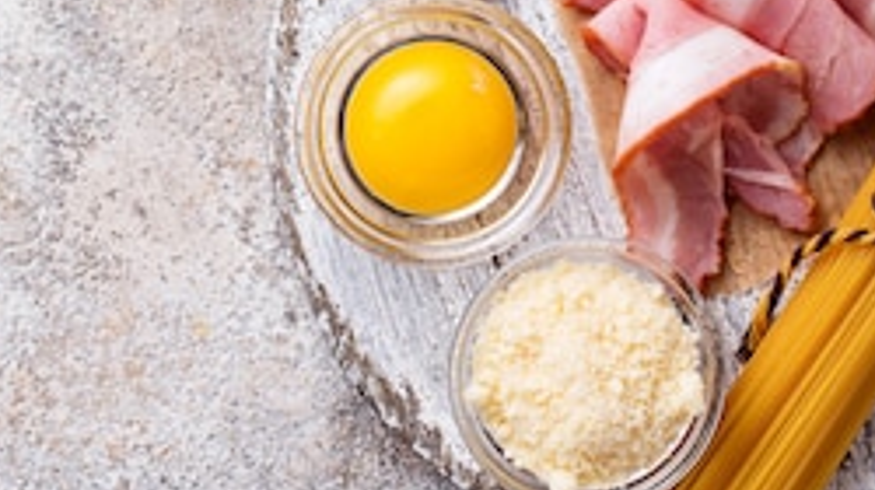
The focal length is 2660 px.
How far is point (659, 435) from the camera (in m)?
0.51
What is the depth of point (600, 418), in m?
0.51
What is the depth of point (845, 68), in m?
0.53
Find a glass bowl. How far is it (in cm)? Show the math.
Pixel: (586, 379)
Opposite edges: (474, 302), (701, 453)
Apparent span = sqrt((701 - 474)**2 + (453 - 302)**2) = 273 px
Physical span ~ 5.2 cm
Depth = focal length * physical span / apparent span = 2660 * 5.2 / 273 = 50.7 cm
